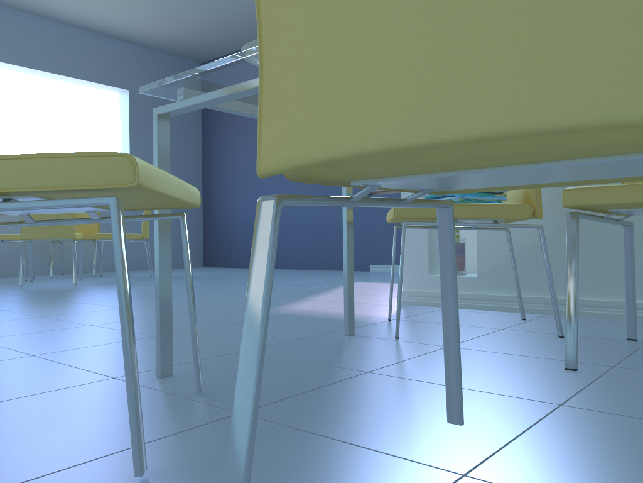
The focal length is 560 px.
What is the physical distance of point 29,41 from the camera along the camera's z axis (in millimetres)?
5308

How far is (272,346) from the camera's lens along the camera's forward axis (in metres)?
1.48

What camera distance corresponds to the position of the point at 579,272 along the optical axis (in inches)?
77.0

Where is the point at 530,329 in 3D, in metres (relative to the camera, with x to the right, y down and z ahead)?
(0.63, 0.27, 1.69)

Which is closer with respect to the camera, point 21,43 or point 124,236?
point 124,236

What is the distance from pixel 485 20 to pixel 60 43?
6.13m

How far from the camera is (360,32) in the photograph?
0.40m

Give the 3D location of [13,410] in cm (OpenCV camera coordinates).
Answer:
(-51, 28, 93)

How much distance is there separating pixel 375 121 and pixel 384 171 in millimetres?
79

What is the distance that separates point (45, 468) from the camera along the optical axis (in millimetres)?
684

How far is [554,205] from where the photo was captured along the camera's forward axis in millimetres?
2009

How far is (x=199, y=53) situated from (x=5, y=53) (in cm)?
206

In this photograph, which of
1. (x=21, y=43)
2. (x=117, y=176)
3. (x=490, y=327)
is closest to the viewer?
(x=117, y=176)

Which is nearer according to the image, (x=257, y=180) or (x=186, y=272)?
(x=186, y=272)

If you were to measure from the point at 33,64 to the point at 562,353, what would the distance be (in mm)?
5565

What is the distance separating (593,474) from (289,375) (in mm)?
634

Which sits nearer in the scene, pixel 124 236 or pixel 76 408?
pixel 124 236

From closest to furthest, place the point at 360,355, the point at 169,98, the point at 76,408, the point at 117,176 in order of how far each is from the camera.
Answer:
the point at 117,176 < the point at 76,408 < the point at 169,98 < the point at 360,355

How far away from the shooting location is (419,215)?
1.55 m

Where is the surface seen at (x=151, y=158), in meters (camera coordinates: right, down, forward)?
(-1.93, -0.93, 6.30)

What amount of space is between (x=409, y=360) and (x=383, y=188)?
2.38ft

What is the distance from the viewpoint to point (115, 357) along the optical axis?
1360 mm

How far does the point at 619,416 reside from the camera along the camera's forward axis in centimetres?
85
